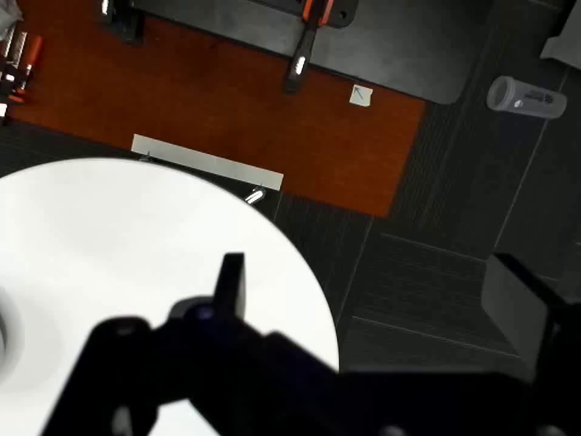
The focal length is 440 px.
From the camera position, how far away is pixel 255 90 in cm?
125.8

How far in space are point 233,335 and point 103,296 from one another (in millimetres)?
527

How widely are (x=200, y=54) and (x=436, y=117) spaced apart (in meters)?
0.705

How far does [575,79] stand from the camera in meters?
1.338

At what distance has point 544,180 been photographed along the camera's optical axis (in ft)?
4.612

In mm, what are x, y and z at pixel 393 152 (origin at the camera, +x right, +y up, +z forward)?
(306, 195, 1338)

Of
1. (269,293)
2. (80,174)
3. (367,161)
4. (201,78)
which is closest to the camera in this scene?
(80,174)

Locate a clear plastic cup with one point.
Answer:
(527, 97)

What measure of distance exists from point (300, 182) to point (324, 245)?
21.3 cm

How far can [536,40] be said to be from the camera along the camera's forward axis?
129.8 centimetres

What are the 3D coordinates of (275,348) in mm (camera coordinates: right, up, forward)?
(-3, -28, 94)

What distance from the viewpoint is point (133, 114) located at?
1.248 metres

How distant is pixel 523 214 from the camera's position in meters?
1.423

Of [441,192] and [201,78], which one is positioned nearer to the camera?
[201,78]

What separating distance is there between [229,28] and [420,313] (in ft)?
3.704

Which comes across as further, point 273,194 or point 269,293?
point 273,194

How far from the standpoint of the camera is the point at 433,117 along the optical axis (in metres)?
1.323

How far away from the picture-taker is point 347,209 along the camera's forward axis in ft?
4.487
